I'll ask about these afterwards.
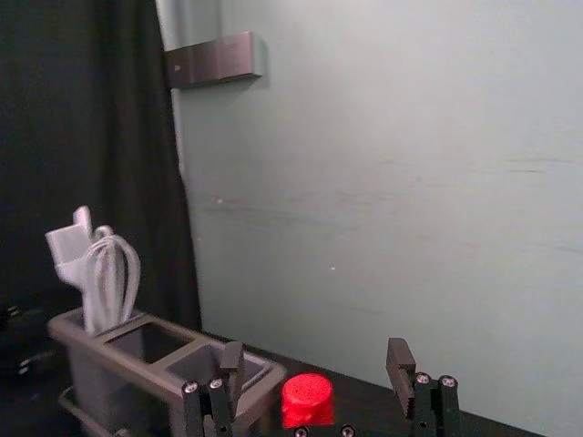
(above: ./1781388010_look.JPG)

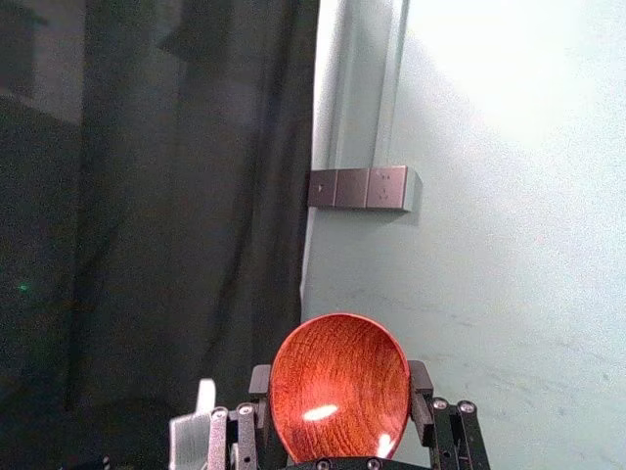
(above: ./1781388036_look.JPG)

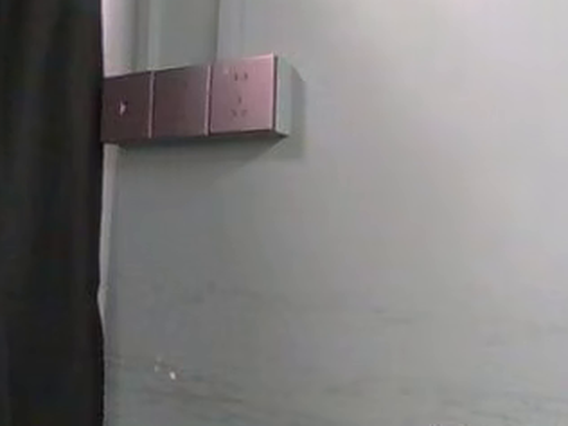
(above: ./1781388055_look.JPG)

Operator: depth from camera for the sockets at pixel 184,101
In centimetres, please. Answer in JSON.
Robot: {"result_cm": 82.9}
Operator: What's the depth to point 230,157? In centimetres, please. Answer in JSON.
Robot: {"result_cm": 84.5}
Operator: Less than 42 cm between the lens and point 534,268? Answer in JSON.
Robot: {"result": false}
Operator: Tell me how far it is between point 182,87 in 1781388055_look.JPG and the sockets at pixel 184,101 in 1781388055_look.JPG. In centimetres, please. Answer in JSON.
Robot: {"result_cm": 1.8}
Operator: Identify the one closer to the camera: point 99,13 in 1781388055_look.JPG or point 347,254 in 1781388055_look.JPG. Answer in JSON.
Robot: {"result": "point 347,254 in 1781388055_look.JPG"}
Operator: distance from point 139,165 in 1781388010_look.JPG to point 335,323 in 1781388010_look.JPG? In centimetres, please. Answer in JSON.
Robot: {"result_cm": 61.8}
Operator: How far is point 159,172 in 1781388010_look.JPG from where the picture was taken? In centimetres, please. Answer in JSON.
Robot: {"result_cm": 92.6}
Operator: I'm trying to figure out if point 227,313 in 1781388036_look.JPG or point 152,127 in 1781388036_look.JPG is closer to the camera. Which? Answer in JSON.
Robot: {"result": "point 152,127 in 1781388036_look.JPG"}
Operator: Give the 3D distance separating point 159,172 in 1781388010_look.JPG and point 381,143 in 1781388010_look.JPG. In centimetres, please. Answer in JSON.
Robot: {"result_cm": 56.3}
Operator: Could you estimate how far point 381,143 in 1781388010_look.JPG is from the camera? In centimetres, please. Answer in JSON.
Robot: {"result_cm": 70.3}
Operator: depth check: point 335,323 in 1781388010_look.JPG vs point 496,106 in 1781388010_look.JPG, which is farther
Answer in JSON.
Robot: {"result": "point 335,323 in 1781388010_look.JPG"}
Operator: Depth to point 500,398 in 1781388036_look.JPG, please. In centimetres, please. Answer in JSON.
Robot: {"result_cm": 64.2}
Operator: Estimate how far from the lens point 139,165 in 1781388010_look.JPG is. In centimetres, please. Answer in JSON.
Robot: {"result_cm": 89.7}
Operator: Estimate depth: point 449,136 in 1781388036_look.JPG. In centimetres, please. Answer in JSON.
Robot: {"result_cm": 73.5}
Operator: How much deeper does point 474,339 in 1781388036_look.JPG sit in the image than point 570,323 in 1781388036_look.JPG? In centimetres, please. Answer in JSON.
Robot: {"result_cm": 9.4}
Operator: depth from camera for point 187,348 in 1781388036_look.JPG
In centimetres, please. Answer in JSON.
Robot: {"result_cm": 84.9}
